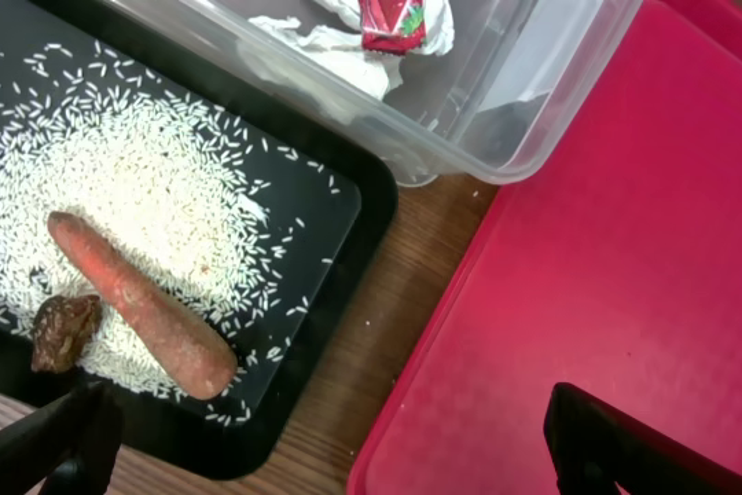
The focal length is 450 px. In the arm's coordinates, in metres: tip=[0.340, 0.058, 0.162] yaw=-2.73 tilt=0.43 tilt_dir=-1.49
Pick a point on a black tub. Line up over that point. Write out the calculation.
Black tub: at (360, 206)
Going straight down, the gripper lands at: (289, 291)
Gap right in the picture ≈ 0.042 m
Gap up in the picture ≈ 0.051 m
Picture right, in the arm's axes = (cos(yaw), sin(yaw)) = (cos(-2.73), sin(-2.73)) = (-0.916, -0.400)
Picture up, in the arm's axes = (-sin(yaw), cos(yaw)) = (0.400, -0.916)
Move = gap right * picture right + gap up * picture up = 0.042 * (-0.916, -0.400) + 0.051 * (0.400, -0.916) = (-0.018, -0.064) m
Goal = tip + move = (0.340, 0.058) + (-0.018, -0.064) = (0.322, -0.006) m
Distance to move = sqrt((-0.018)^2 + (-0.064)^2) = 0.066 m
Lined up before moving (within 0.02 m)? 0.066 >= 0.02, so no
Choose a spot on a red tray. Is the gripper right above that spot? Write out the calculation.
Red tray: at (608, 275)
Going straight down, the gripper lands at: (289, 291)
Gap right in the picture ≈ 0.211 m
Gap up in the picture ≈ 0.007 m
Picture right, in the arm's axes = (cos(yaw), sin(yaw)) = (cos(-2.73), sin(-2.73)) = (-0.916, -0.400)
Picture up, in the arm's axes = (-sin(yaw), cos(yaw)) = (0.400, -0.916)
Move = gap right * picture right + gap up * picture up = 0.211 * (-0.916, -0.400) + 0.007 * (0.400, -0.916) = (-0.190, -0.091) m
Goal = tip + move = (0.340, 0.058) + (-0.190, -0.091) = (0.150, -0.033) m
Distance to move = sqrt((-0.190)^2 + (-0.091)^2) = 0.211 m
Lined up (within 0.02 m)? 0.211 >= 0.02, so no
